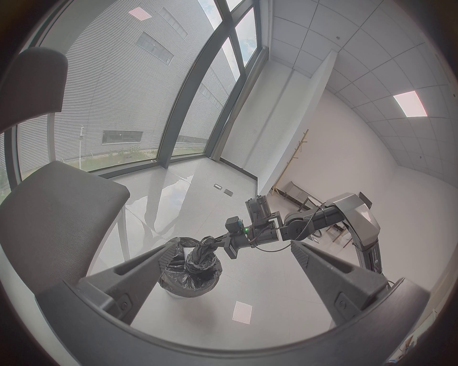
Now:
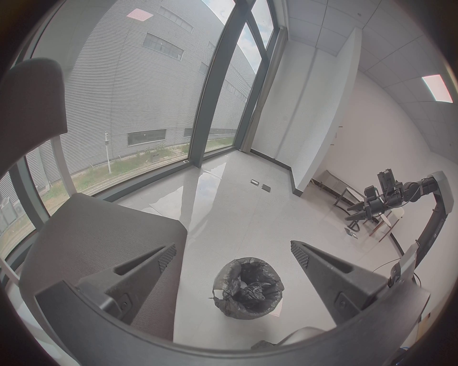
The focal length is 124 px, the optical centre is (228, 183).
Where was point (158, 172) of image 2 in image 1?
[126, 167]
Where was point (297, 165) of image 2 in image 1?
[262, 175]
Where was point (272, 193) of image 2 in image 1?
[233, 197]
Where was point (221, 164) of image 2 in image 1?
[188, 168]
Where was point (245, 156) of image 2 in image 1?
[214, 164]
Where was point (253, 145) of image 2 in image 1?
[223, 154]
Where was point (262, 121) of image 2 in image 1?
[233, 133]
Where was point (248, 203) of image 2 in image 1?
[208, 203]
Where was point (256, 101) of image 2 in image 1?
[229, 113]
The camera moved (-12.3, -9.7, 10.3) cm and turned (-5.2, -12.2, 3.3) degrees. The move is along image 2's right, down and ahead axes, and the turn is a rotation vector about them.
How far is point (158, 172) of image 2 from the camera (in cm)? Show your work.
Match in image 1: (126, 167)
Lens distortion: too large to triangulate
Depth ≈ 105.4 cm
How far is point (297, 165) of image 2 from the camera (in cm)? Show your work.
Match in image 1: (262, 175)
Lens distortion: too large to triangulate
Depth ≈ 219.4 cm
